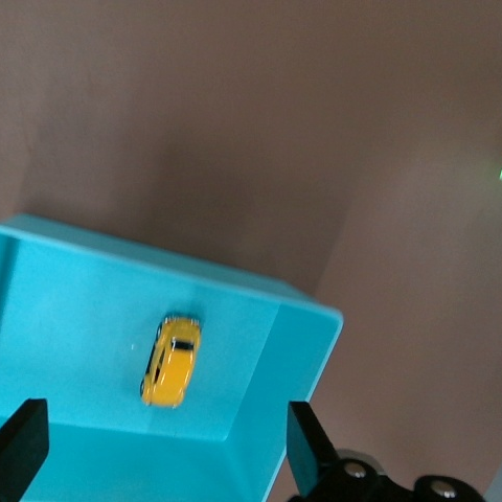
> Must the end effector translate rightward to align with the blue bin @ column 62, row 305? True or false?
false
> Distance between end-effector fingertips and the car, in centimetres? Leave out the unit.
25.8
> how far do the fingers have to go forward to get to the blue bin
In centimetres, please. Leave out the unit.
24.3
